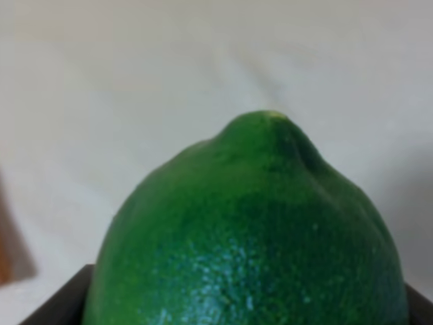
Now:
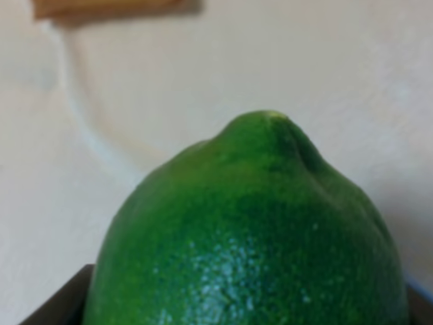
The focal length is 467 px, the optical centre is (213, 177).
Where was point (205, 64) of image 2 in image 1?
hidden
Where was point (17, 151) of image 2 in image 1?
out of view
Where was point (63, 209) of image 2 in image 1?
out of view
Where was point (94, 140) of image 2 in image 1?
out of view
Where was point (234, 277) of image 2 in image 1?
moved
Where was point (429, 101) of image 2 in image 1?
hidden
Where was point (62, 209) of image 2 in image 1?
out of view
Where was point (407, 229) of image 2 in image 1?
out of view
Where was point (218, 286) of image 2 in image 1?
moved
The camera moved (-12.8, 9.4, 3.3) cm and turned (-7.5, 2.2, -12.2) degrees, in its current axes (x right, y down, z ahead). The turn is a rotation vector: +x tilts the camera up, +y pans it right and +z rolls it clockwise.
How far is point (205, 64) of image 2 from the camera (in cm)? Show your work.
Same point in image 1: hidden, so can't triangulate
Depth by eye ≈ 28.1 cm
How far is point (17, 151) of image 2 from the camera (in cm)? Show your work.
Same point in image 1: out of view, so can't triangulate
Depth by eye ≈ 29.5 cm
